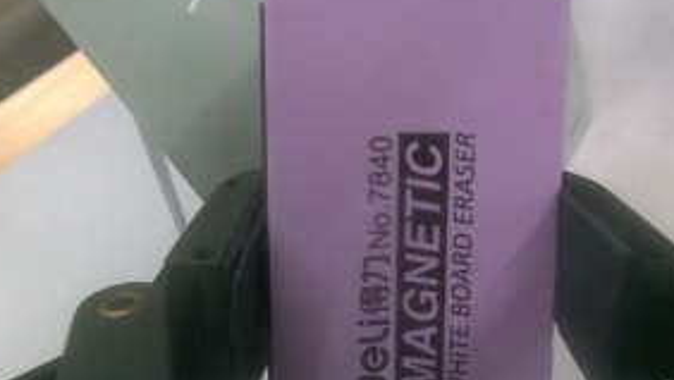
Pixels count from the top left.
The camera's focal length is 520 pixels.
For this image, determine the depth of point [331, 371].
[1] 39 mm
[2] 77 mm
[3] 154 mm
2
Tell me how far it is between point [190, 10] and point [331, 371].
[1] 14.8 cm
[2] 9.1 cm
2
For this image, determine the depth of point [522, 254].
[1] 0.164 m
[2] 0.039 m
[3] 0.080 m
3
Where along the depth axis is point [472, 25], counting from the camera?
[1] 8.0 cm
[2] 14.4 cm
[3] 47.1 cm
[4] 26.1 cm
1
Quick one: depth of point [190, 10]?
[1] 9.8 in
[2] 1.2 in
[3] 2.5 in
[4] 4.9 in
4
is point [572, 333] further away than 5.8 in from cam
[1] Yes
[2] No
2
